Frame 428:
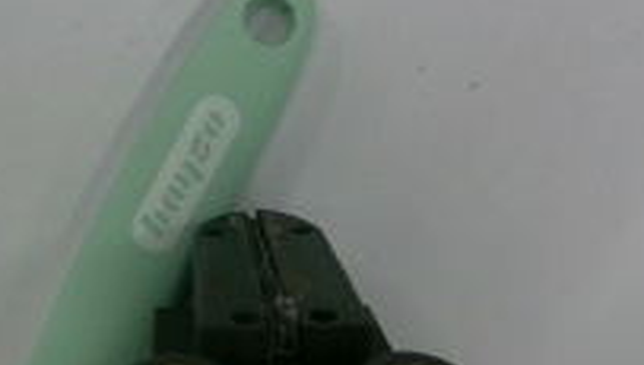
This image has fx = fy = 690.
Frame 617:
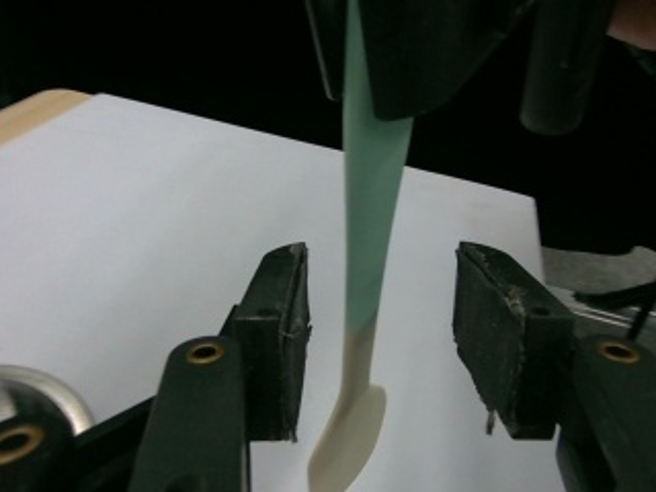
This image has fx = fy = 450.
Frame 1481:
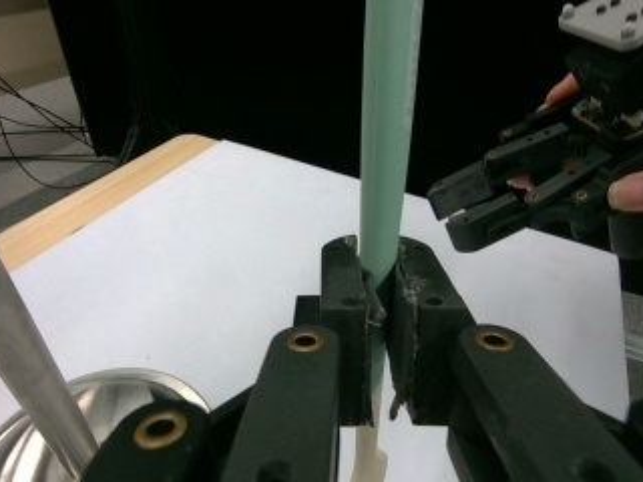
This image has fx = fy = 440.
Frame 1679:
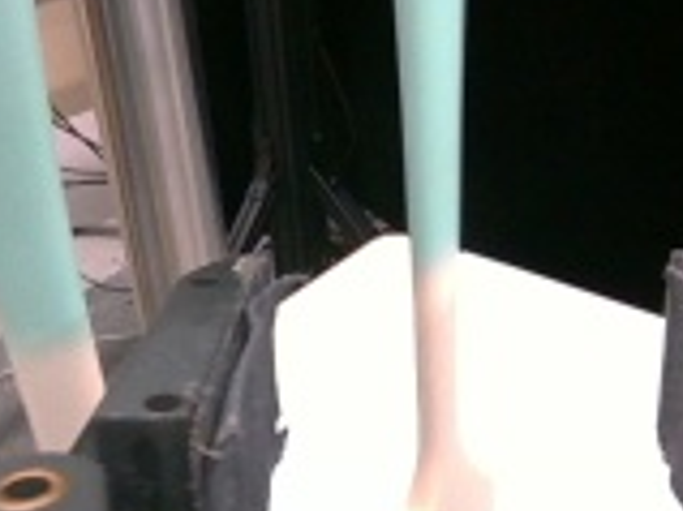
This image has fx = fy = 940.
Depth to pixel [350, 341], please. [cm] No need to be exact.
60 centimeters
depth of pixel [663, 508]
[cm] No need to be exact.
46 centimeters
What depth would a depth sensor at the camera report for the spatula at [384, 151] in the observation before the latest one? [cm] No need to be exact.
8 centimeters
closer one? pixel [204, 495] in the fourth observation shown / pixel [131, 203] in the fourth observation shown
Pixel [204, 495] in the fourth observation shown
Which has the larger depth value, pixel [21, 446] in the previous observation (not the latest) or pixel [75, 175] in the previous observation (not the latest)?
Pixel [75, 175] in the previous observation (not the latest)
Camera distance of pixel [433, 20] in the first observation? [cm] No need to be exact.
11 centimeters
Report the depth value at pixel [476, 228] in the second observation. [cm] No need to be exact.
40 centimeters
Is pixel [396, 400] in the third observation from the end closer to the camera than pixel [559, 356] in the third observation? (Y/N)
Y
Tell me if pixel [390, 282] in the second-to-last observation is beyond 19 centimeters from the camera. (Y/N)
N
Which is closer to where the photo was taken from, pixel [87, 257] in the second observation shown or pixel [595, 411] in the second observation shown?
Pixel [595, 411] in the second observation shown
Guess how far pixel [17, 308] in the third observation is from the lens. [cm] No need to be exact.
17 centimeters
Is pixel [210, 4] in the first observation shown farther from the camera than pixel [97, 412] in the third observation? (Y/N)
N
